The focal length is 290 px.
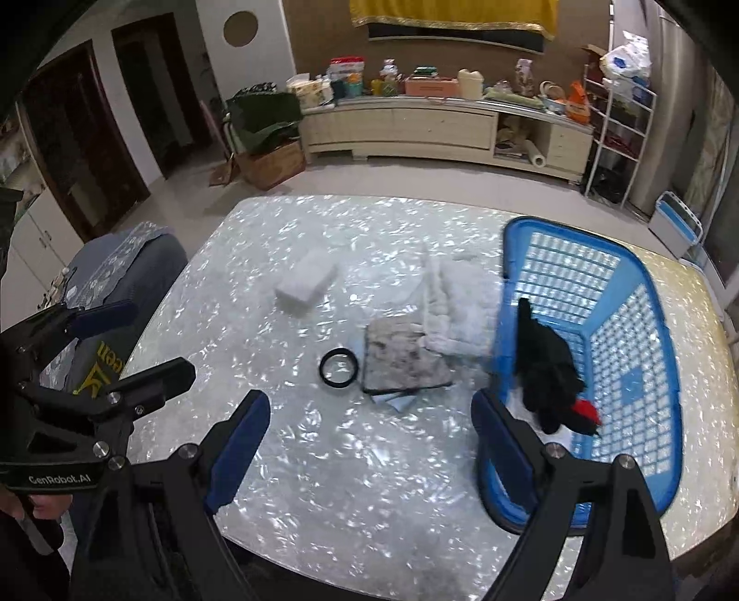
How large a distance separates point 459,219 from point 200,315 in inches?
18.28

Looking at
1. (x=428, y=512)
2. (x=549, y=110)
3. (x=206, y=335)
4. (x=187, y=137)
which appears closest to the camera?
(x=428, y=512)

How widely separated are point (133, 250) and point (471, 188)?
1.463 meters

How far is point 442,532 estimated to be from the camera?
205mm

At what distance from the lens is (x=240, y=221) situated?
53.8 centimetres

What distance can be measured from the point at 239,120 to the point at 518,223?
4.935 feet

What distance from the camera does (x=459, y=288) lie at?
338mm

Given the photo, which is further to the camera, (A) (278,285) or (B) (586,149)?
(B) (586,149)

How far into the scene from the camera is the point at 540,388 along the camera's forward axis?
0.198m

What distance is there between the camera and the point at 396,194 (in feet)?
4.268

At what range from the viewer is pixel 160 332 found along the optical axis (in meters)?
0.385

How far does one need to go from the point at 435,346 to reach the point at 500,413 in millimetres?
214

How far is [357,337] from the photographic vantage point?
345 millimetres

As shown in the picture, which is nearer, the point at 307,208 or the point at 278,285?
the point at 278,285

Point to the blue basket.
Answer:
(646, 286)

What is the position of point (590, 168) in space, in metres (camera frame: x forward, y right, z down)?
(1.140, 1.309, -0.871)

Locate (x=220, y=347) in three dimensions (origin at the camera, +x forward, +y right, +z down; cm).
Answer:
(35.7, -21.2, 4.6)

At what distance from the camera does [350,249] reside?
0.439 meters
